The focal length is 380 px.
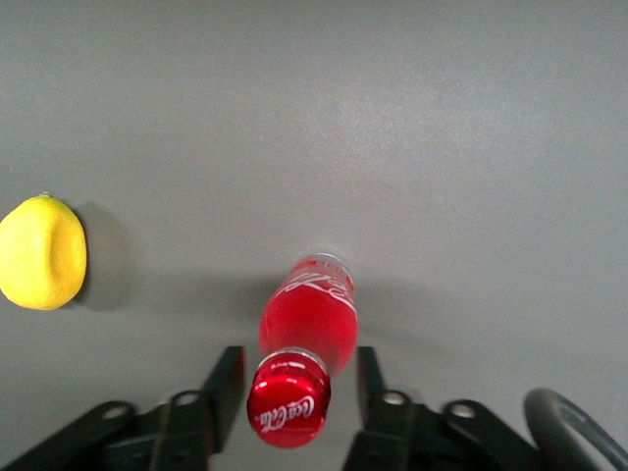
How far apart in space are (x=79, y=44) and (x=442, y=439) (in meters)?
0.351

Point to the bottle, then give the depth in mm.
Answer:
(304, 339), 147 mm

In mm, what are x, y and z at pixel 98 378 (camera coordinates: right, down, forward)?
(-184, 120, 314)

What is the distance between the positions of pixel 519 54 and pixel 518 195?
0.334 feet

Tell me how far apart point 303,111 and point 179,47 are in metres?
0.107

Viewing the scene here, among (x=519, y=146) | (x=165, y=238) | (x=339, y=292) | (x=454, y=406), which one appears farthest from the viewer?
(x=165, y=238)

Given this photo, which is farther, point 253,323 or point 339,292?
point 253,323

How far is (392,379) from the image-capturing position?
299 mm

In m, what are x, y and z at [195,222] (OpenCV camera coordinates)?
(-0.096, -0.011, 0.296)

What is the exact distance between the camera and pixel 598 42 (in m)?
0.266

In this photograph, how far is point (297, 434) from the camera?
0.384 feet

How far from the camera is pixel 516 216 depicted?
0.282m

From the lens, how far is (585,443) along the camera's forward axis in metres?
0.259

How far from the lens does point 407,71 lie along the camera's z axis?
10.87 inches

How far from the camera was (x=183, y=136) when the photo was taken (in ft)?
0.952

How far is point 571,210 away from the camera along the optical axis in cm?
27.9

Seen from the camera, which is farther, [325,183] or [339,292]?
[325,183]

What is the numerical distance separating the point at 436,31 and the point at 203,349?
0.990ft
